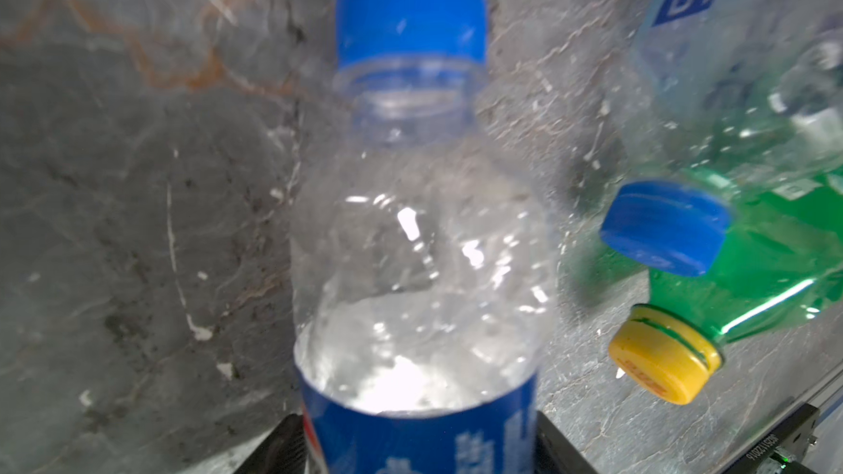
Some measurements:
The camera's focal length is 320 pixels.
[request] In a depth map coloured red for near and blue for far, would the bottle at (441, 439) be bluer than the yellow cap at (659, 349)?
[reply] No
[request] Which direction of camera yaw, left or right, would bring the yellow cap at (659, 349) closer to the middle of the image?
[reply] Right
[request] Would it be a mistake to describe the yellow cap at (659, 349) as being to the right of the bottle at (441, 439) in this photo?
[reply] No
